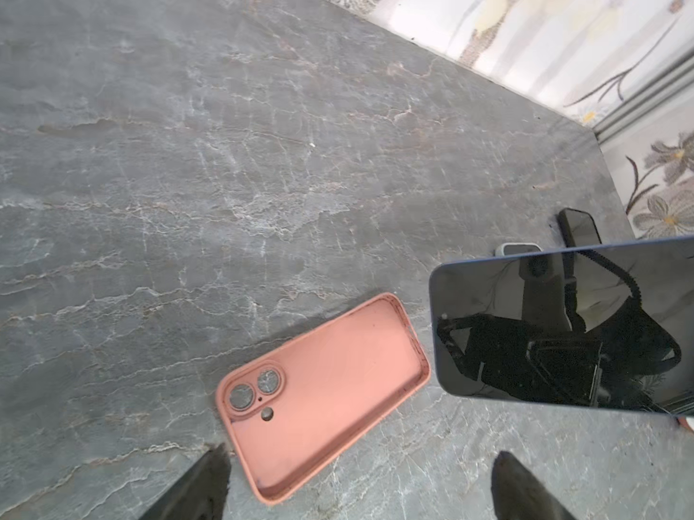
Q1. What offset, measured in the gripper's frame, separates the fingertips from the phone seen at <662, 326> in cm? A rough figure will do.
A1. For the jaws to reach the phone seen at <662, 326>, they need to travel 13 centimeters to the right, 1 centimeter up and 5 centimeters forward.

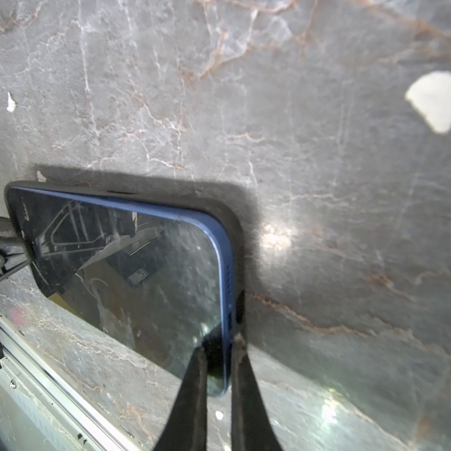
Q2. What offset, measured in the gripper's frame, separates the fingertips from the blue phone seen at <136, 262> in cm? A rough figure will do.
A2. For the jaws to reach the blue phone seen at <136, 262>, they need to travel 3 centimeters to the left, 3 centimeters up and 2 centimeters forward.

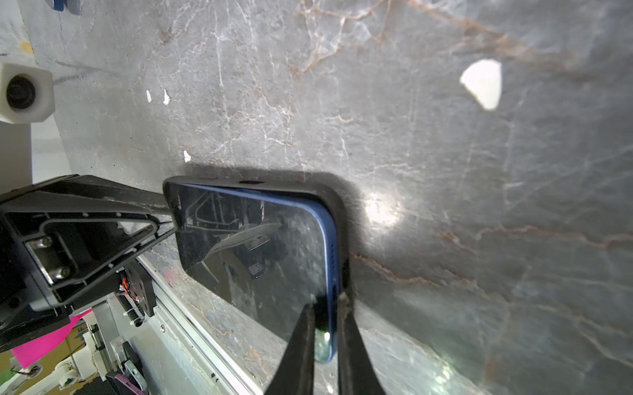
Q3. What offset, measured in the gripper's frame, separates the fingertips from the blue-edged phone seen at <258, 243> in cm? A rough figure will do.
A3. For the jaws to reach the blue-edged phone seen at <258, 243>, they need to travel 3 centimeters to the left, 2 centimeters up and 3 centimeters forward.

